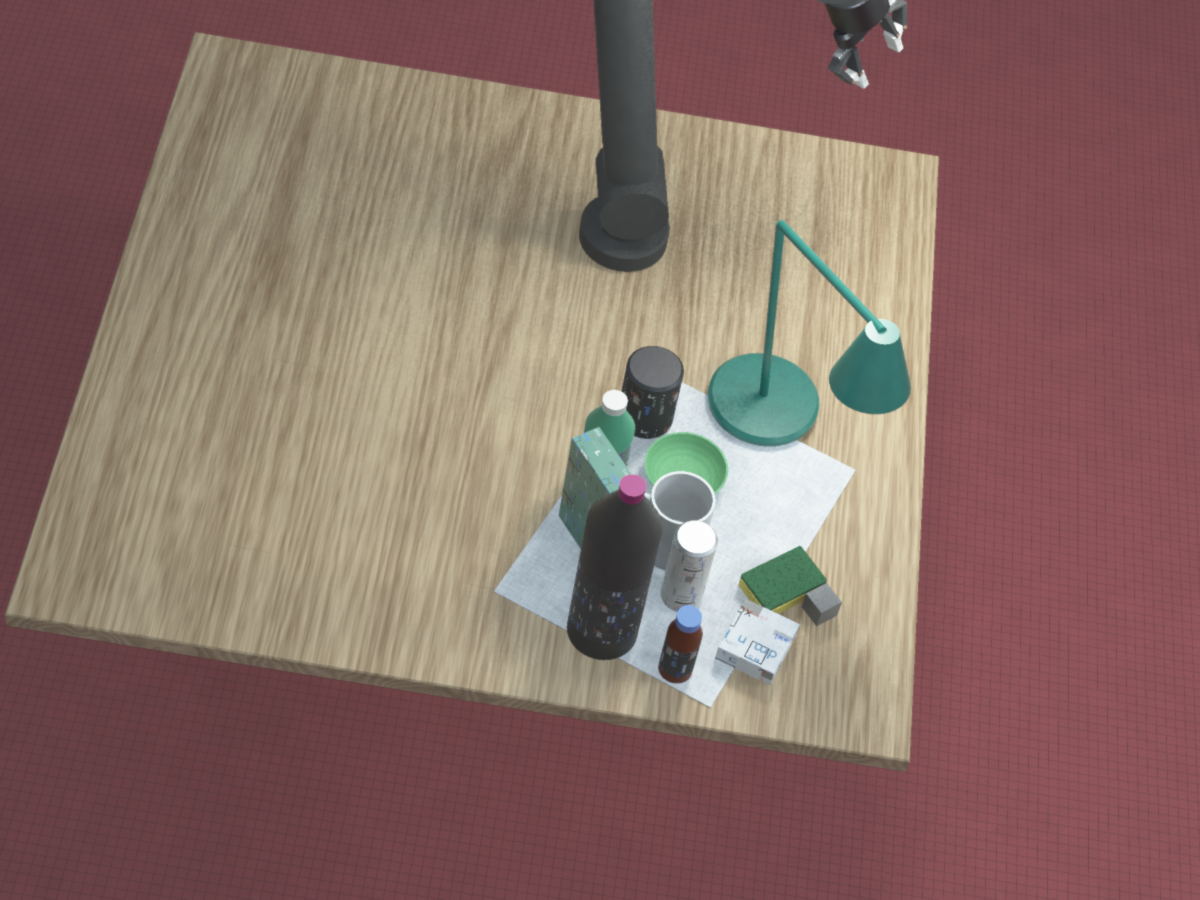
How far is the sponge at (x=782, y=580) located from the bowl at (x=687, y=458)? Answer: About 0.7ft.
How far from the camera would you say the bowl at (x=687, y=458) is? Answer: About 9.8ft.
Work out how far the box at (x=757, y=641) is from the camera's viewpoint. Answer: About 9.2ft.
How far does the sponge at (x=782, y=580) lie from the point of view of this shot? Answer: About 9.4ft.
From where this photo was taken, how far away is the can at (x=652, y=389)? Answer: About 9.5ft.
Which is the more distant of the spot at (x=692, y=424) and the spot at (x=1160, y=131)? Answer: The spot at (x=1160, y=131).
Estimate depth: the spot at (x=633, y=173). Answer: About 9.9ft.
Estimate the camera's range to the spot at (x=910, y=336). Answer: About 10.3ft.
